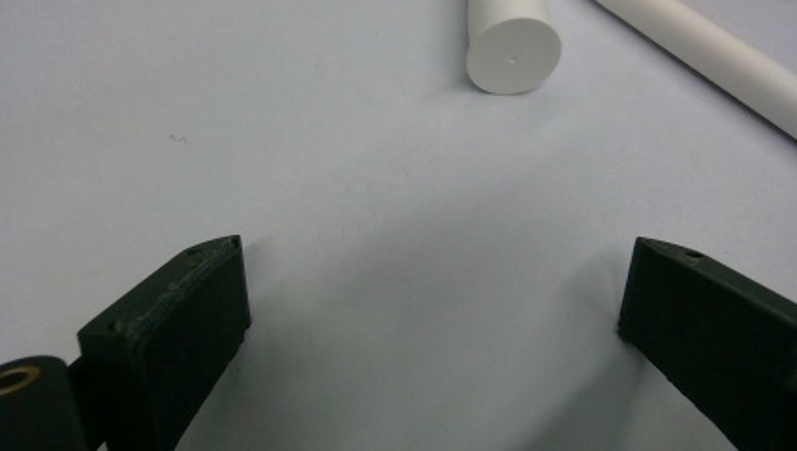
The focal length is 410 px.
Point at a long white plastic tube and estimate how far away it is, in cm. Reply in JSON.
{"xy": [713, 64], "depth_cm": 12.5}
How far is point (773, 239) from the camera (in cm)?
10.5
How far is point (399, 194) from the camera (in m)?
0.113
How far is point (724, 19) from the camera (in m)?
0.145
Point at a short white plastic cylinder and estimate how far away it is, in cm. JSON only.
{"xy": [512, 44], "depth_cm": 11.3}
